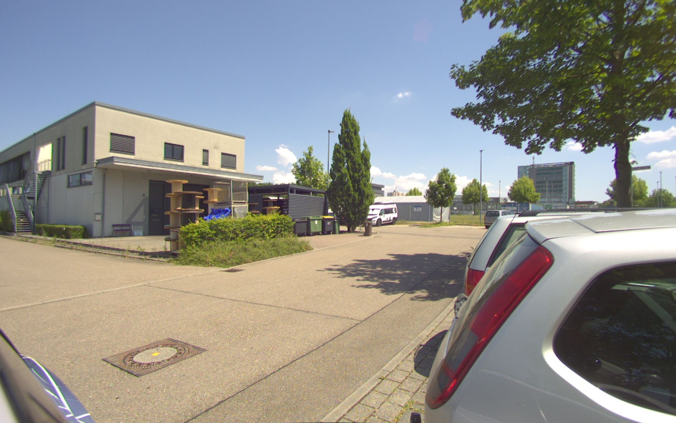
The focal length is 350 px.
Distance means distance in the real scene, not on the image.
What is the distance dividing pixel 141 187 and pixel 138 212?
182 cm

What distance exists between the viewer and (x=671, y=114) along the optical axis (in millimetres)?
9425

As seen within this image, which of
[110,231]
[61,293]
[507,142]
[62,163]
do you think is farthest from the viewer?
[62,163]

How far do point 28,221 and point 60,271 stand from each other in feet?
86.9

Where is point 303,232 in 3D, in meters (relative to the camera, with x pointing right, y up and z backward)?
(-1.94, -1.41, -23.50)

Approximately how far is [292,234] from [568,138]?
10.3 metres

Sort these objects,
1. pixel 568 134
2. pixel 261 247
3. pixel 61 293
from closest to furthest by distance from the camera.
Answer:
pixel 61 293, pixel 568 134, pixel 261 247

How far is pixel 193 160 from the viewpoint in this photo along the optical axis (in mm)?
29805

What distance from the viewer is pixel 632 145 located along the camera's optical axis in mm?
7784

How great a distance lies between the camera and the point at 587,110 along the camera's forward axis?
793cm

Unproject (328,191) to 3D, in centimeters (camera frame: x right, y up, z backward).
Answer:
(-35, 144, -2731)

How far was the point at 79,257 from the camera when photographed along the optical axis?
14.7 m

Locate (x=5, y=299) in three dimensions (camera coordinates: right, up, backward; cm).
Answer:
(-616, -163, -660)

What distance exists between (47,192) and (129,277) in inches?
1137

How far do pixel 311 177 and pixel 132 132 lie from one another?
14706mm

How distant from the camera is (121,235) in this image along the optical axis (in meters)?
25.4

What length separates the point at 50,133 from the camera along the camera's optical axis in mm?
30741

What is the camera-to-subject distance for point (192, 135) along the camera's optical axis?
29.8m

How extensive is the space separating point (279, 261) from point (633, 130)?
997 centimetres

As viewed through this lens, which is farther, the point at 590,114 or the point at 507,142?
the point at 507,142

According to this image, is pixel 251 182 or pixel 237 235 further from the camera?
pixel 251 182

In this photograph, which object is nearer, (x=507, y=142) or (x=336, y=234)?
(x=507, y=142)

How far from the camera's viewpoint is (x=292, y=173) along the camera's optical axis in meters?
34.8
